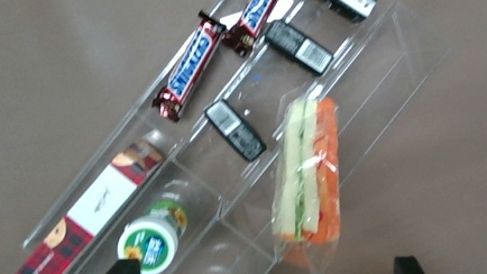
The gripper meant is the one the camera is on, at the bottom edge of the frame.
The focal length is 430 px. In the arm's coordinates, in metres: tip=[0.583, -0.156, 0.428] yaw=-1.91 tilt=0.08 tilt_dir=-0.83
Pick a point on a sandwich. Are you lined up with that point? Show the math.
Sandwich: at (306, 172)
Where the gripper would land: (279, 155)
Offset right in the image ≈ 0.023 m
Offset up in the image ≈ -0.012 m
Image right, in the arm's axes = (cos(yaw), sin(yaw)) = (cos(-1.91), sin(-1.91)) = (-0.333, -0.943)
Image up, in the arm's axes = (-sin(yaw), cos(yaw)) = (0.943, -0.333)
Move = offset right × image right + offset up × image up = 0.023 × (-0.333, -0.943) + (-0.012) × (0.943, -0.333) = (-0.019, -0.018) m
New position = tip + move = (0.583, -0.156) + (-0.019, -0.018) = (0.564, -0.174) m
Length of the move = √((-0.019)² + (-0.018)²) = 0.026 m
Lined up (within 0.02 m)? 0.026 ≥ 0.02, so no
